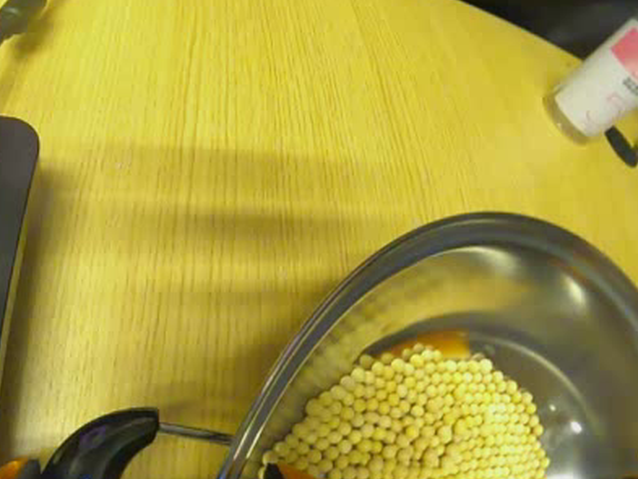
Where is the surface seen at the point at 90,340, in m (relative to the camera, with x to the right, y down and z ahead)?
(-0.083, 0.043, 0.174)

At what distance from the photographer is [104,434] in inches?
4.49

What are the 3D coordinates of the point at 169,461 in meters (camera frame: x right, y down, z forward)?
(-0.050, 0.093, 0.169)

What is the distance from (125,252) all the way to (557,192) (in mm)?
309

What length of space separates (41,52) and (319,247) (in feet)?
0.591

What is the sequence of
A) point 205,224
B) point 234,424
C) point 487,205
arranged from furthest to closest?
point 487,205 > point 205,224 > point 234,424

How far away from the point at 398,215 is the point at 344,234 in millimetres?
39

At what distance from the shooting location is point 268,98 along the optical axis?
0.886 ft

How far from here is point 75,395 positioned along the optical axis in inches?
6.39

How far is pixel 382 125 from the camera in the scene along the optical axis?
0.983ft

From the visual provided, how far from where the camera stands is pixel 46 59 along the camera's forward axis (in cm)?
22.3

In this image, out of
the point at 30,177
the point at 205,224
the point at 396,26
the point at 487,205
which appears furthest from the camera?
the point at 396,26

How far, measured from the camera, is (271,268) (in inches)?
8.74

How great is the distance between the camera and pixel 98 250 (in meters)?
0.190

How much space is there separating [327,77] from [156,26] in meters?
0.105

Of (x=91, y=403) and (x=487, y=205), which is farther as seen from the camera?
(x=487, y=205)

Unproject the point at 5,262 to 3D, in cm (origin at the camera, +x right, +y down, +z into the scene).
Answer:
(-8.9, 0.7, 12.9)

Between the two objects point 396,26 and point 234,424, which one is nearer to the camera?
point 234,424

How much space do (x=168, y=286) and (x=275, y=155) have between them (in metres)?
0.096

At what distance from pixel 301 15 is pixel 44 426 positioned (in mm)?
310

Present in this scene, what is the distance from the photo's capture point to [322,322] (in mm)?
145

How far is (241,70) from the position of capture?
0.272 meters

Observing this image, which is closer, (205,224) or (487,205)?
(205,224)
